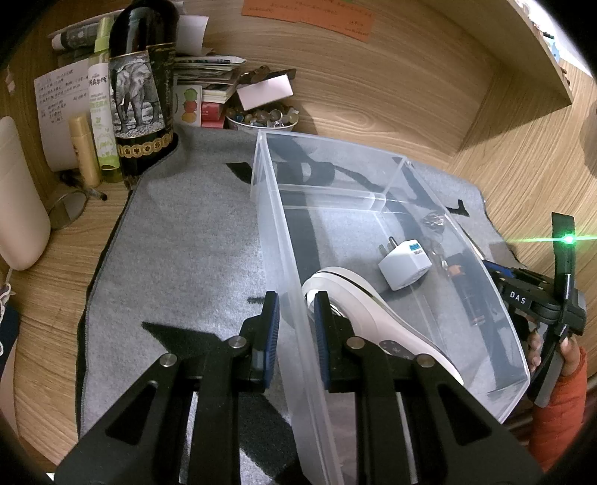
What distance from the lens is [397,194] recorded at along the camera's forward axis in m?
0.237

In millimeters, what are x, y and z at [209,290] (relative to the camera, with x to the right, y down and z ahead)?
(-65, 35, 155)

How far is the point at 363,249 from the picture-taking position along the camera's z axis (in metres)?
0.219

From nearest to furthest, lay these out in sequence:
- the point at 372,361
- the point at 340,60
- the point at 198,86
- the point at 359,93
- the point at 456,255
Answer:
1. the point at 372,361
2. the point at 456,255
3. the point at 198,86
4. the point at 340,60
5. the point at 359,93

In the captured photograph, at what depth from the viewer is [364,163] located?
218mm

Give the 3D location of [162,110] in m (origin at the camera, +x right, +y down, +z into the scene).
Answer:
(-0.131, -0.126, 0.166)

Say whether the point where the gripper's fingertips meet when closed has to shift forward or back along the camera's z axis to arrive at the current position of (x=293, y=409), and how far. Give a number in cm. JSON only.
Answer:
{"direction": "back", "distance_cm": 2.5}

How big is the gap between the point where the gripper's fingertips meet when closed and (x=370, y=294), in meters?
0.045

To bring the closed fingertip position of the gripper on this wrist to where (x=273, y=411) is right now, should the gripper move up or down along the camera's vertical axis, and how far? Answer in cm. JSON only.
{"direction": "down", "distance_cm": 6.9}

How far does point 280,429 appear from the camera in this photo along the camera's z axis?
0.104m

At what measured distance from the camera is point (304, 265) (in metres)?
0.190

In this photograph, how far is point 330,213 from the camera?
0.242 metres

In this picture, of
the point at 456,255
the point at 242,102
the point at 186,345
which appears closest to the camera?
the point at 186,345

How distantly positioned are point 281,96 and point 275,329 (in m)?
0.293

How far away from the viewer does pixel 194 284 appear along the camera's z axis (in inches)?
6.08

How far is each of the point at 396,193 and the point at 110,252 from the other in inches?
11.56

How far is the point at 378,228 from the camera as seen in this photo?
247 mm

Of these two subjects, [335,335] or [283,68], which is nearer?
[335,335]

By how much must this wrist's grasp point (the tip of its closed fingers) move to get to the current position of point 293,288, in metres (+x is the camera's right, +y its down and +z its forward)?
(-0.002, -0.016, -0.039)

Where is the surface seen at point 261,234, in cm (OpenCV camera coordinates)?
(-3.1, -0.6, 18.2)

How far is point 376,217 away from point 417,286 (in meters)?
0.095

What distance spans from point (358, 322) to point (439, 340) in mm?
111

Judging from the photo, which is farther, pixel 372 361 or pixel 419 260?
pixel 419 260

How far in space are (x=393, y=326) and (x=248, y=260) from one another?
119mm

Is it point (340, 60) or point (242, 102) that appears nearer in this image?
point (242, 102)

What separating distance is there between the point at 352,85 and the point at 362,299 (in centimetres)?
36.5

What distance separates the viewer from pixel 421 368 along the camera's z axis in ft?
0.197
